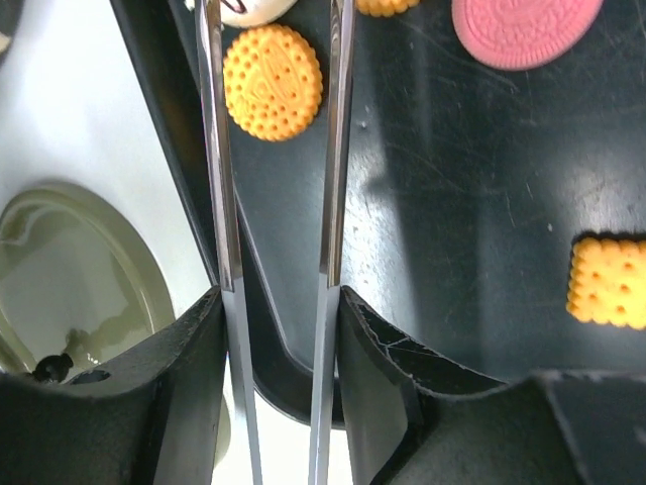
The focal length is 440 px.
From the camera, how far is the spot at (229, 355)? Answer: Around 12.7 centimetres.
What's the straight distance from the spot at (261, 45) over to the spot at (518, 176)? Answer: Around 11.7 centimetres.
the depth at the spot at (238, 46)? Answer: Around 18.9 centimetres.
Would the spot at (518, 176) be more than 9 centimetres from the camera in this shot? Write 1 for yes and 0 for no. Answer: 1
